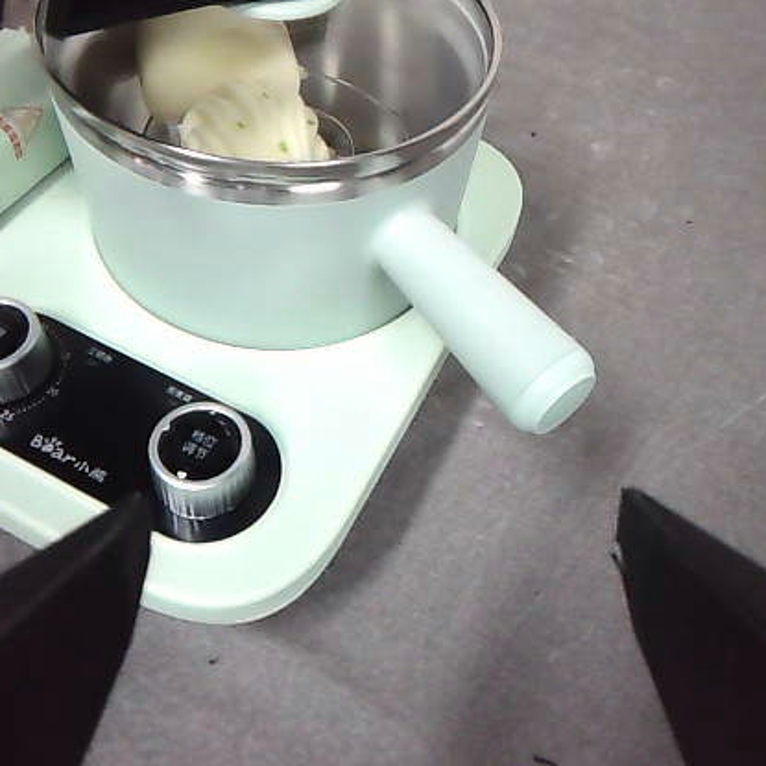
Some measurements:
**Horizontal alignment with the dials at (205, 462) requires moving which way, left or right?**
left

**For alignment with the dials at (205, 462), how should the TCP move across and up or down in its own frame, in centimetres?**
5.7 cm left, 6.6 cm down

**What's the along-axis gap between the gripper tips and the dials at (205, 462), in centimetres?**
~12.6 cm

